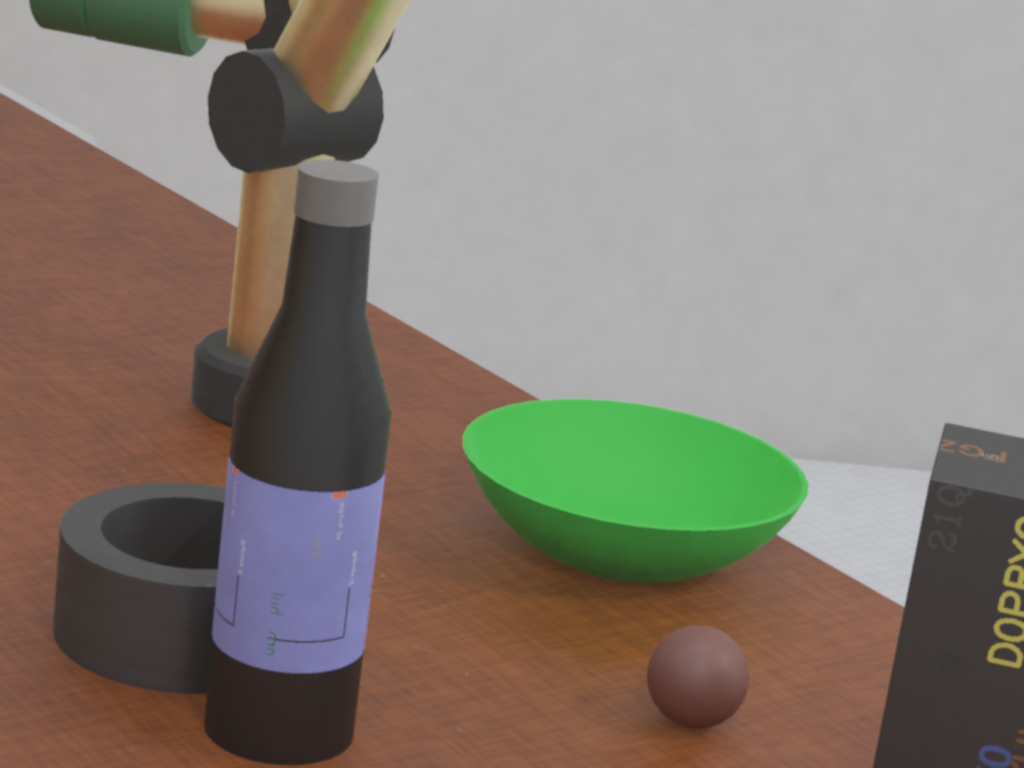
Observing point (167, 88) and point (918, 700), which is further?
point (167, 88)

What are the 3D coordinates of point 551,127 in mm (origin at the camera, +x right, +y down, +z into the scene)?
(60, -393, 3692)

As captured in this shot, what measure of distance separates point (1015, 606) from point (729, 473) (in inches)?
15.48

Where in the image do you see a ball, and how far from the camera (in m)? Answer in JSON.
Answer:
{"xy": [698, 677], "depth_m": 0.988}

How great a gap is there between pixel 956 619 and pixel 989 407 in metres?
3.113

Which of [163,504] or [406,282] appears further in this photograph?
[406,282]

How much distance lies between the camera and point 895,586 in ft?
11.315

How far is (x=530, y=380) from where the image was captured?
382.7cm

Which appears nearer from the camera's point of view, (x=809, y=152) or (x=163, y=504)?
(x=163, y=504)

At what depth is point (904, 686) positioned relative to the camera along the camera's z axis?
85.6cm

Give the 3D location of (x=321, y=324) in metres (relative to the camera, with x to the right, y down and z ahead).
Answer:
(-0.070, -0.022, 0.892)

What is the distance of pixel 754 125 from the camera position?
371.2 centimetres

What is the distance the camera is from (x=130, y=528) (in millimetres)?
1044

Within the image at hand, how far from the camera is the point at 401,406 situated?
133.9 cm

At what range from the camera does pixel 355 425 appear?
89.7cm

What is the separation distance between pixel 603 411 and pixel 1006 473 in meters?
0.420

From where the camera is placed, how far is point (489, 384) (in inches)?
54.87

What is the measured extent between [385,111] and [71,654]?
8.925 feet
